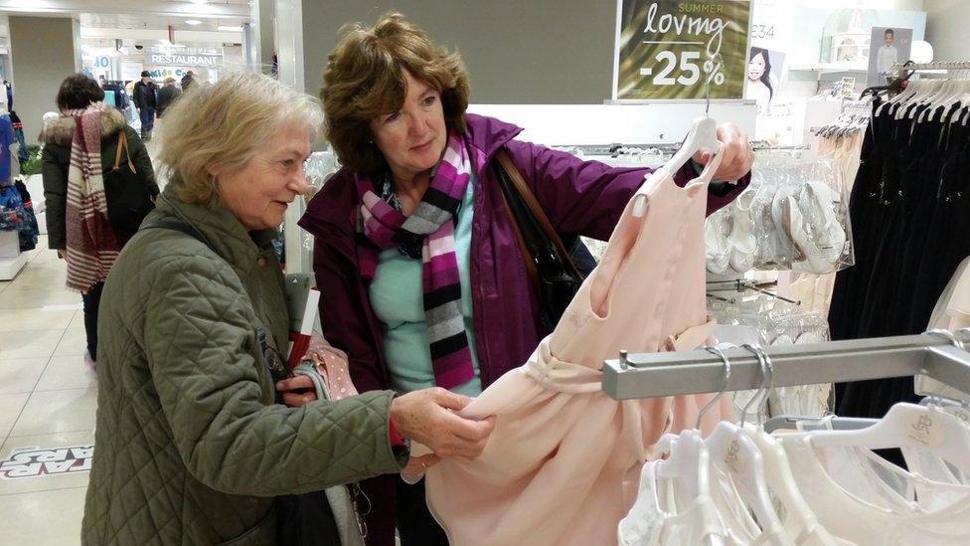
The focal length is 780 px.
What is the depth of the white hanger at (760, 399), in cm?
85.6
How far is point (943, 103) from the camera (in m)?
2.42
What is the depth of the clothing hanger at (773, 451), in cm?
82.0
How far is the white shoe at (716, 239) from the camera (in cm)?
221.9
